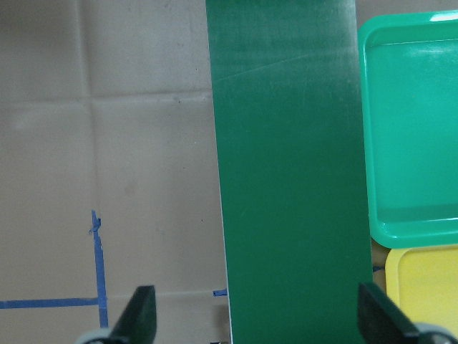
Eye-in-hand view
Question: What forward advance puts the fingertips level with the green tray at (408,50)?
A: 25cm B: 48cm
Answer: A

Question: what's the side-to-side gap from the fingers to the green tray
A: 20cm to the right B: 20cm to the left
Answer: A

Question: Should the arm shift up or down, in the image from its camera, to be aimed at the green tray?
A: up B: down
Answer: A

